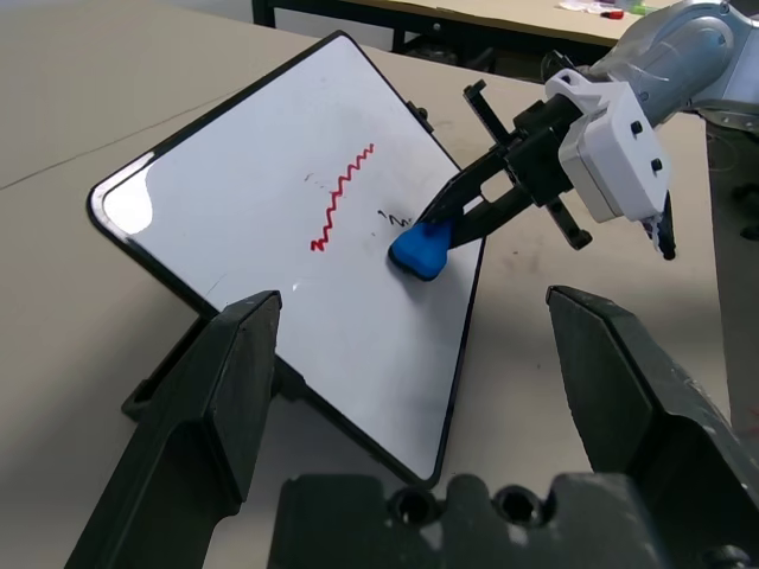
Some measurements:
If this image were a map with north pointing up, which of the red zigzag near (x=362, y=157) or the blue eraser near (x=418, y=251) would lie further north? the red zigzag
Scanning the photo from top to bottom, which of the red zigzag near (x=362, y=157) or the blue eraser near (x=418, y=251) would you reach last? the blue eraser
